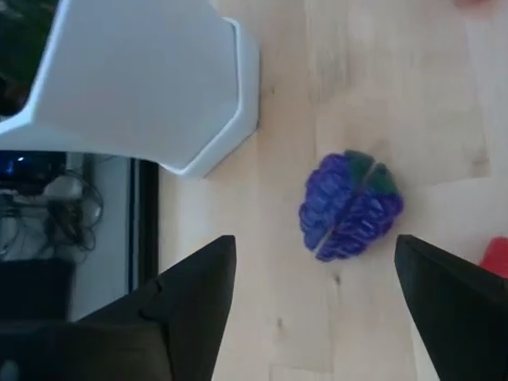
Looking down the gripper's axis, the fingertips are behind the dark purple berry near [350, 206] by 5.1 cm.
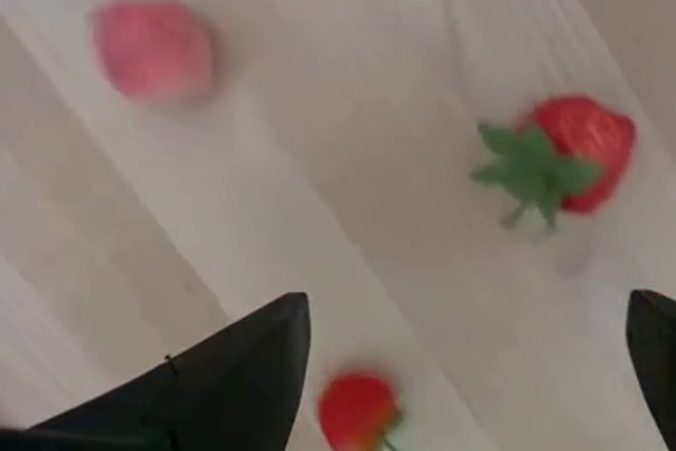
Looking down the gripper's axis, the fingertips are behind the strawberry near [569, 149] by 3.6 cm.
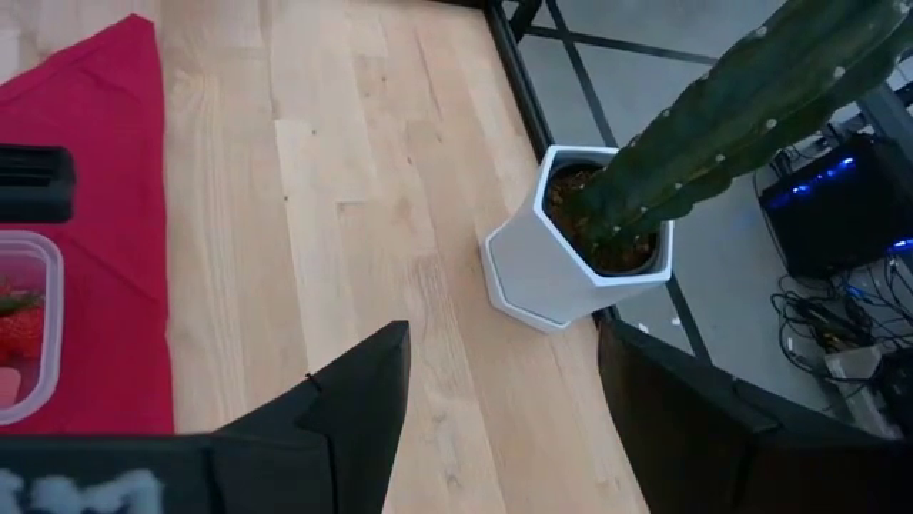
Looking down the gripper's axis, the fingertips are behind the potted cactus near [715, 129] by 18.5 cm.
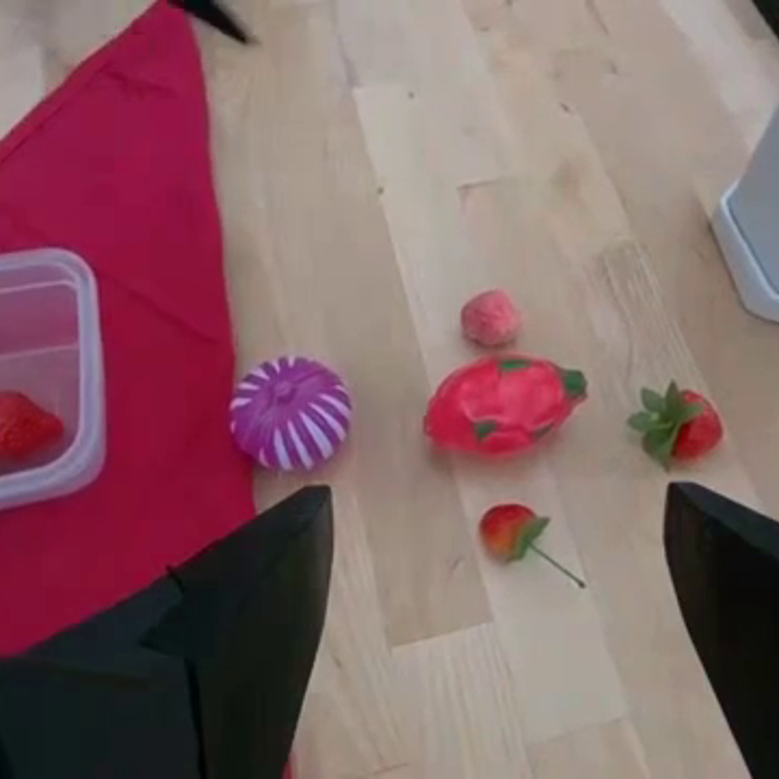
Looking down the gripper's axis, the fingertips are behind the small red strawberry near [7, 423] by 19.9 cm.
